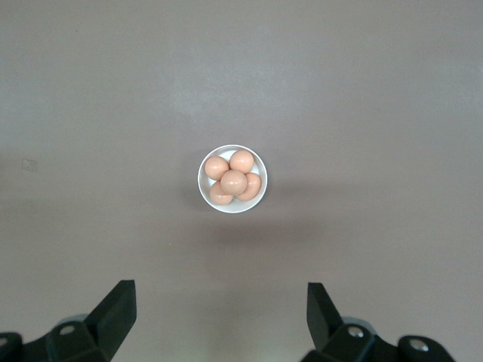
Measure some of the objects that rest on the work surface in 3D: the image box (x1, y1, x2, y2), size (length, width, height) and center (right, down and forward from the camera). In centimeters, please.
1. white bowl: [198, 145, 267, 213], [12.0, 11.6, 3.8], [-1.5, -0.5, 53.0] cm

